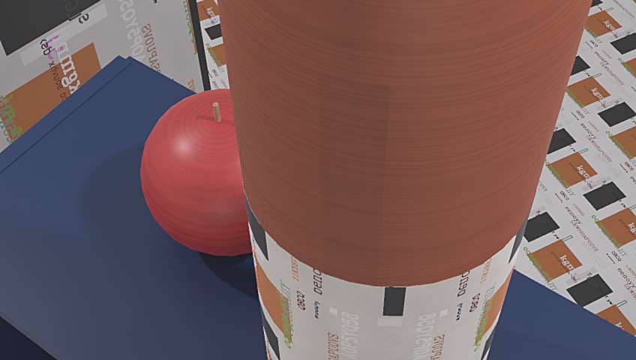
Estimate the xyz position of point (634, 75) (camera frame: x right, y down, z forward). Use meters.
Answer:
(0.799, -0.264, 2.207)

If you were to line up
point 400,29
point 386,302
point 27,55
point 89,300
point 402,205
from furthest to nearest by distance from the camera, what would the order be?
1. point 27,55
2. point 89,300
3. point 386,302
4. point 402,205
5. point 400,29

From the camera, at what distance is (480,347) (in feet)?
0.964

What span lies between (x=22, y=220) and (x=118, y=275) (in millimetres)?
63

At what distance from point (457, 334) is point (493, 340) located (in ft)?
0.444

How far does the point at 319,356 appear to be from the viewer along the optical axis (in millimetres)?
280

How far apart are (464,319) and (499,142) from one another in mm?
83

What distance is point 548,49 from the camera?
0.179m

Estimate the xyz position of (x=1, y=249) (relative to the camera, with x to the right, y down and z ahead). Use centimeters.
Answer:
(-15.6, 3.4, 43.1)

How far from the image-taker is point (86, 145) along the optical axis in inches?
18.54

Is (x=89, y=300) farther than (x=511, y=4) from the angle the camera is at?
Yes

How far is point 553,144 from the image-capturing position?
2073 millimetres

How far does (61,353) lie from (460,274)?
228mm

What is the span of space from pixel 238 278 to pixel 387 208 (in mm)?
222

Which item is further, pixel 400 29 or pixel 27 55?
pixel 27 55

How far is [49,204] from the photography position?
447mm

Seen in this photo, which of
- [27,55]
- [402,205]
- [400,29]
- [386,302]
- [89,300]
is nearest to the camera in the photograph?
[400,29]

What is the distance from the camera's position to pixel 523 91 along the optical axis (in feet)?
0.607

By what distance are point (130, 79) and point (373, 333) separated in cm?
29.3

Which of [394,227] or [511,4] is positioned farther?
[394,227]

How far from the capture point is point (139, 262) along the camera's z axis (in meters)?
0.425

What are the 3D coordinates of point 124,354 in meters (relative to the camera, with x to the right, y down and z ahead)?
(-0.087, 0.079, 0.395)

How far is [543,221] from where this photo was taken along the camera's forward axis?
1938mm
